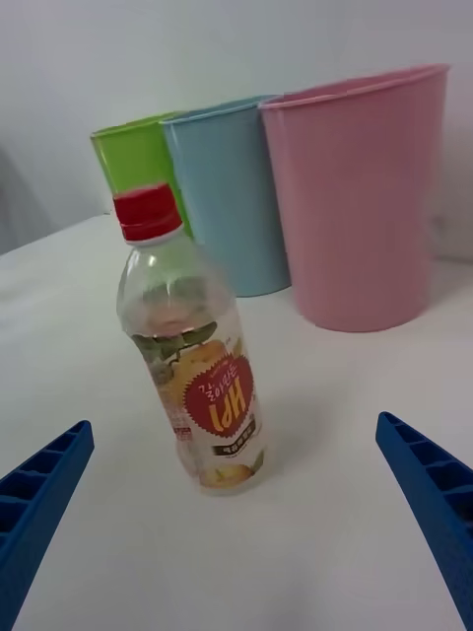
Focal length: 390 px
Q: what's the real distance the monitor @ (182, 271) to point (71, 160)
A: I can't find the monitor in this picture.
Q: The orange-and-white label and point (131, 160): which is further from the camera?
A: point (131, 160)
